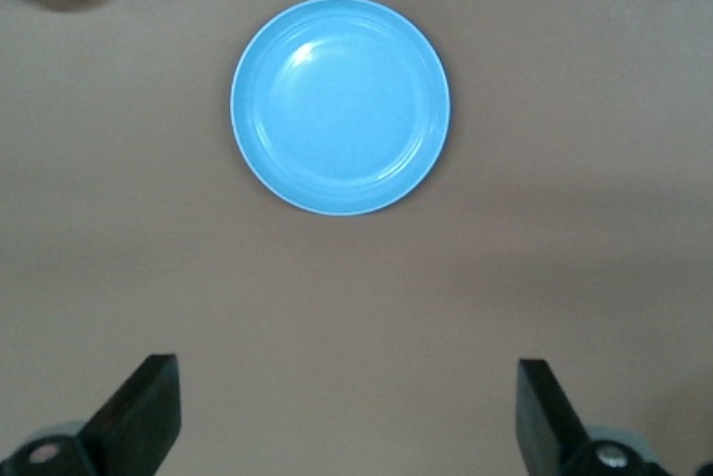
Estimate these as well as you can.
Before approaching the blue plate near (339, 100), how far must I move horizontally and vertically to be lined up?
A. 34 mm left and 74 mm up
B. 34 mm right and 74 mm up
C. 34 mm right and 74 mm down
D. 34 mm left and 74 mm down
A. 34 mm left and 74 mm up
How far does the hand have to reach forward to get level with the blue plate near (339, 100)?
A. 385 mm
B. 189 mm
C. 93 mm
A. 385 mm
